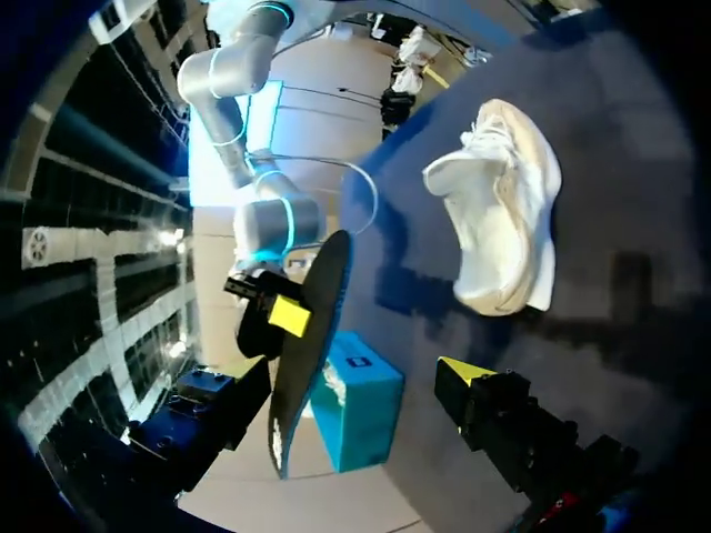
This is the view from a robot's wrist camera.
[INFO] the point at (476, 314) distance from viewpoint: 32 cm.
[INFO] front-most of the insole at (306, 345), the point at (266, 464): The insole at (306, 345).
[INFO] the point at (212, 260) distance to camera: 201 cm.
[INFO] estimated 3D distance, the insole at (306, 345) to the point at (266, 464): 216 cm.
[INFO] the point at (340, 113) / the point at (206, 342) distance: 287 cm.
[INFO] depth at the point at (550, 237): 20 cm.
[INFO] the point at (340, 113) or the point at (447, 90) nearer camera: The point at (447, 90).
